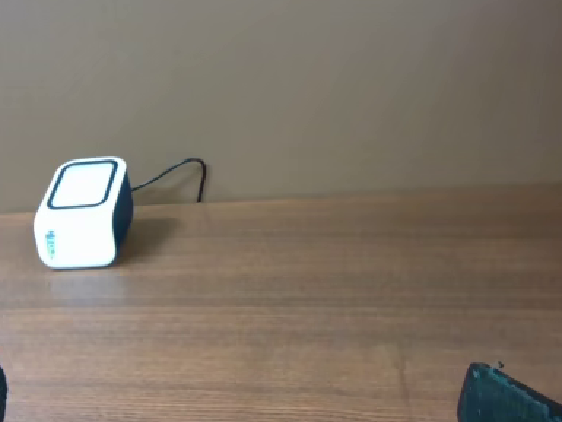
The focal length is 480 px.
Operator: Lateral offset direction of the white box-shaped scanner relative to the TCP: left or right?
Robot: left
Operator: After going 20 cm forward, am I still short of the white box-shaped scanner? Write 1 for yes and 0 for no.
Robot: 1
